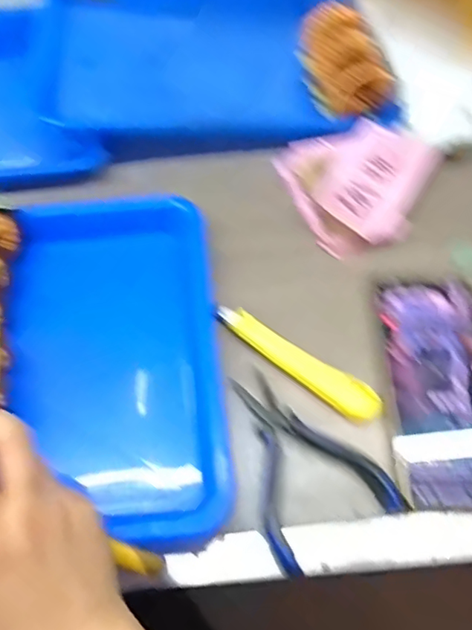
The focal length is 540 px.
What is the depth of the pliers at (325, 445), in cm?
34.3
